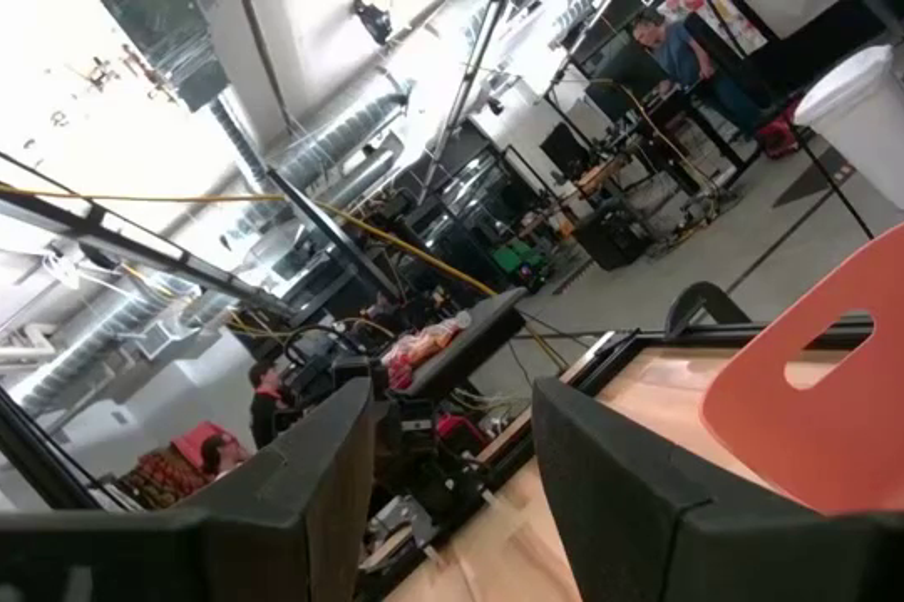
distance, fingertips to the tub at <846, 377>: 31.6 cm.
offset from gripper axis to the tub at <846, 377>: 24.2 cm to the right, 9.3 cm down.
